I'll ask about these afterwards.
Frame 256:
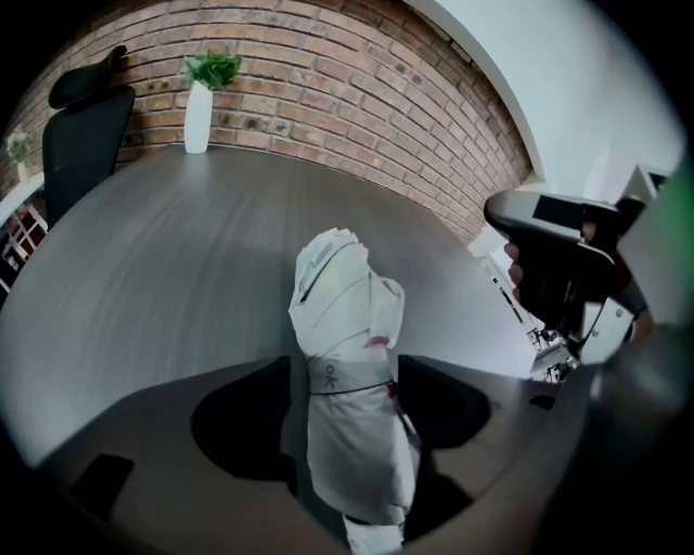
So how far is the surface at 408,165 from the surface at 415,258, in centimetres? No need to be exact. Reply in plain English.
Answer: In the real scene, the surface at 408,165 and the surface at 415,258 are separated by 53 cm, point to point.
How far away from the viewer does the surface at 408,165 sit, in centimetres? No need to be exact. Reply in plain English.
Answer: Seen from the camera, the surface at 408,165 lies at a depth of 59 cm.
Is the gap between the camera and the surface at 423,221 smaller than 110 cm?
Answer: yes
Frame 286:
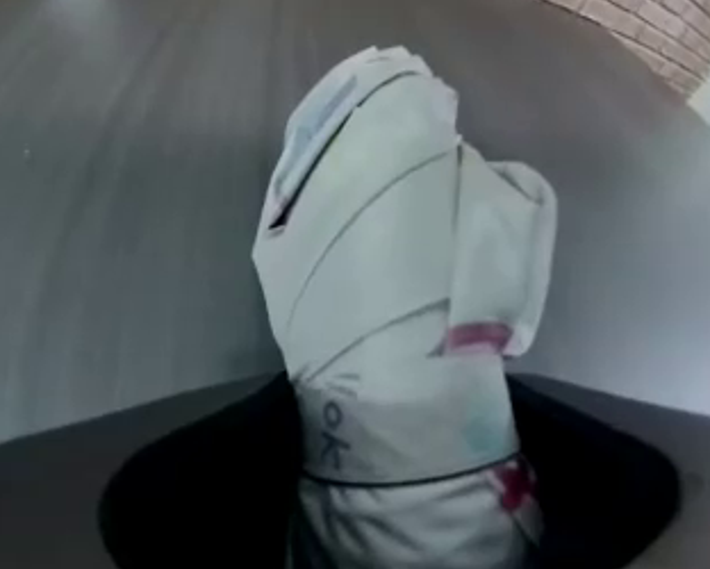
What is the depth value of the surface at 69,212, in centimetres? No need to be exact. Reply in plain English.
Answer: Looking through the camera, the surface at 69,212 is about 13 cm away.
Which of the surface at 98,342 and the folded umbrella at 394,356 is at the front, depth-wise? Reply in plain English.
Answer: Of the surface at 98,342 and the folded umbrella at 394,356, the lower depth value goes to the folded umbrella at 394,356.
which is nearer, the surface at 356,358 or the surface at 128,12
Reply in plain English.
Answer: In this photo, of the surface at 356,358 and the surface at 128,12, the one closer to the camera is the surface at 356,358.
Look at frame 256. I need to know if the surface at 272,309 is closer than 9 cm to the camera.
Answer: no
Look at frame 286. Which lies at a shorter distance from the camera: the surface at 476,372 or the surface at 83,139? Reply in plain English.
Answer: Comparing how far the surface at 476,372 and the surface at 83,139 are from the camera, the nearer is the surface at 476,372.
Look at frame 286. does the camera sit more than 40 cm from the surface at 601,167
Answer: no
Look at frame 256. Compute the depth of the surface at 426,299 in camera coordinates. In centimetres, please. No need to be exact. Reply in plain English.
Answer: Along the camera's viewing axis, the surface at 426,299 is 25 cm out.
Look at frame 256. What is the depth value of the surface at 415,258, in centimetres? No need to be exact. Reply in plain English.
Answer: From where the picture was taken, the surface at 415,258 is about 32 cm away.
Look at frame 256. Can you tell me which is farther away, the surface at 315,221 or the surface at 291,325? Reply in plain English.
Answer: Between the surface at 315,221 and the surface at 291,325, the object deeper in the scene is the surface at 315,221.
